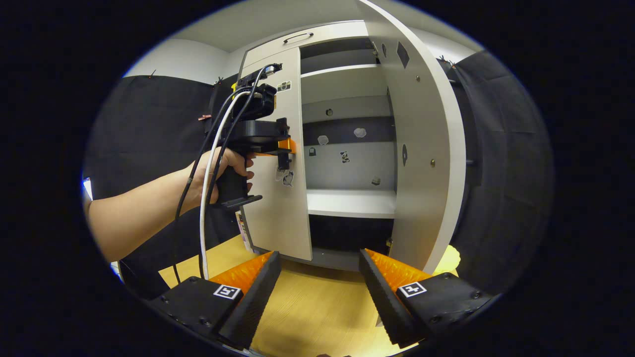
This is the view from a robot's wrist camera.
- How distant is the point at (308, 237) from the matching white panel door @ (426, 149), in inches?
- 15.1 inches.
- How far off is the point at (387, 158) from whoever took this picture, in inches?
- 21.9 inches.
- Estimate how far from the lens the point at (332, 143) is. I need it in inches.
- 24.5 inches.
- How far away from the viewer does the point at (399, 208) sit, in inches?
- 12.1 inches.
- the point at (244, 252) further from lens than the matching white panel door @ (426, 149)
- Yes.
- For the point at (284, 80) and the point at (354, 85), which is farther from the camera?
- The point at (354, 85).
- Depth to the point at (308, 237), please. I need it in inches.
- 16.6 inches.
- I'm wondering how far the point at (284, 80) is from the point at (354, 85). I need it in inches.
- 10.4 inches.
